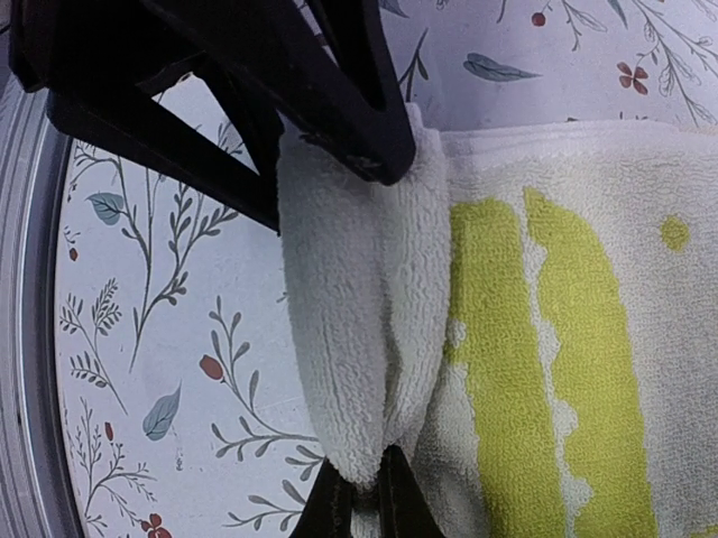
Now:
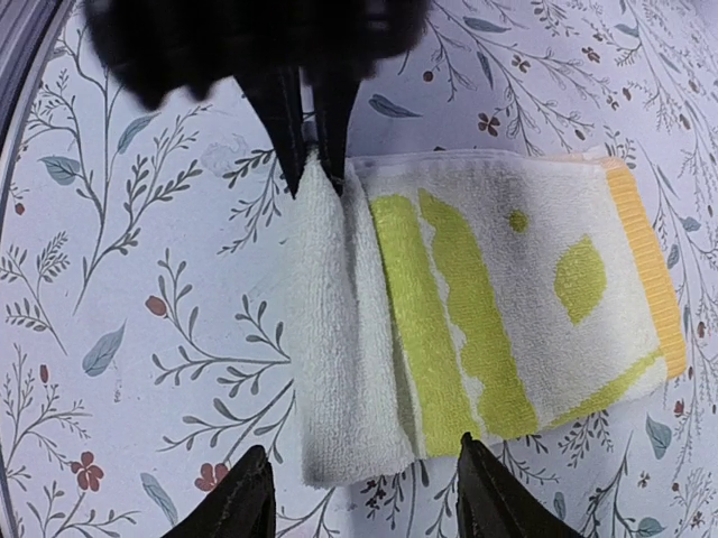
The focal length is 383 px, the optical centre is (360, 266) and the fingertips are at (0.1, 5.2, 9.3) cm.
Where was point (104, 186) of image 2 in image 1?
[148, 223]
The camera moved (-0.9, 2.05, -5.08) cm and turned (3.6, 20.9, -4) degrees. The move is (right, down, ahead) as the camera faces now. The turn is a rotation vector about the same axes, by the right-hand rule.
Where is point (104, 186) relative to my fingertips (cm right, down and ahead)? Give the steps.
Same point in image 1: (148, 223)
Lens distortion: too large to triangulate
Depth: about 15.3 cm
Right of the camera: about -12.3 cm
Down from the camera: about -3.8 cm
Offset = (right, down, depth) - fingertips = (-12.3, -3.8, 15.3) - (0.1, 5.2, 9.3) = (-12.4, -9.0, 6.0) cm
Between the fingers? no
